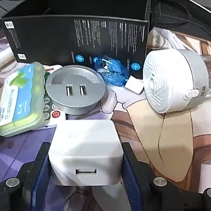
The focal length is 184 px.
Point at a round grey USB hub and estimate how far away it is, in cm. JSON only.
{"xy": [75, 91], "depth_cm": 17.2}
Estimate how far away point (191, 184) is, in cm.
12.4
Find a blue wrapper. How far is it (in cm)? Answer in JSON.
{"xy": [110, 70], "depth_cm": 19.0}
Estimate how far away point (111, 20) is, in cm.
15.7
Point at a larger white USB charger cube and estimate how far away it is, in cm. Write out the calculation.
Pixel: (85, 153)
Edge pixels: (48, 152), (122, 152)
Span in pixels = 122 - 48 = 74 px
Actual span ≈ 4.5 cm
Depth = focal length · actual span / span in pixels = 184 · 4.5 / 74 = 11.2 cm
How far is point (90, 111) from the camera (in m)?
0.183
